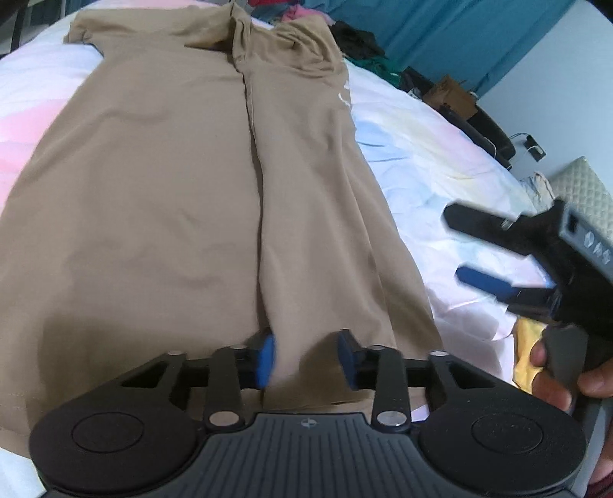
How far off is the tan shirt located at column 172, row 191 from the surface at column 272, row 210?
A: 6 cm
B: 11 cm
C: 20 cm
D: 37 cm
A

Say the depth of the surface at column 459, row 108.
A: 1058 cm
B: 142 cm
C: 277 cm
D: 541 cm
B

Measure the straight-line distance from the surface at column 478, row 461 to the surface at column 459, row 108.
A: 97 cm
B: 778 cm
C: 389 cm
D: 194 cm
D

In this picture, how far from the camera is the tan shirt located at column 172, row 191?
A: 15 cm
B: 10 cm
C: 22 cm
A

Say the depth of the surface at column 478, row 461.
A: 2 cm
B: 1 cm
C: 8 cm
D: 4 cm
D

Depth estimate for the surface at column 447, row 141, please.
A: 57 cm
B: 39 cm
A

